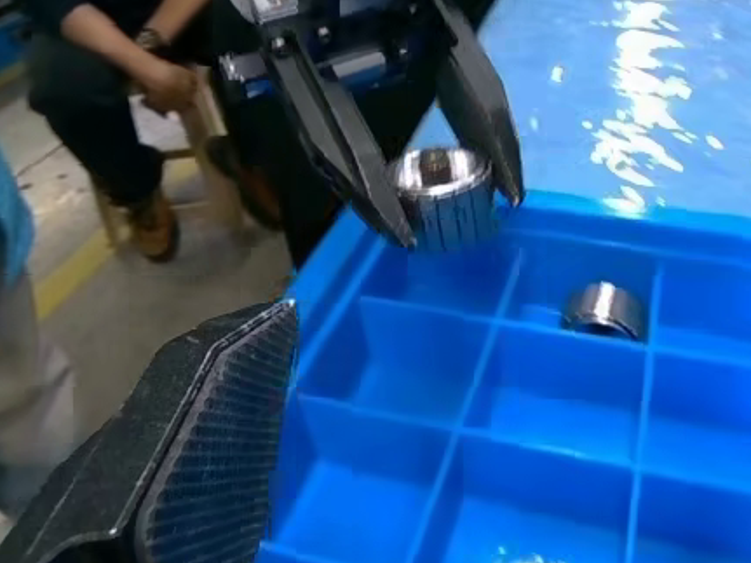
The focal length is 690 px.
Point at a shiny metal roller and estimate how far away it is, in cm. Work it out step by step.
Location: (446, 185)
Edges: (438, 148), (453, 248)
Size in the image = sqrt((453 - 438)**2 + (248 - 148)**2) = 101 px
Actual size ~ 3.2 cm
Distance from the camera = focal length * actual size / size in the image = 690 * 3.2 / 101 = 21.9 cm
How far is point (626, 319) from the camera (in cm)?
24.1
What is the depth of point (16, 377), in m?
0.794
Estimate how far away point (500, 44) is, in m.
0.545
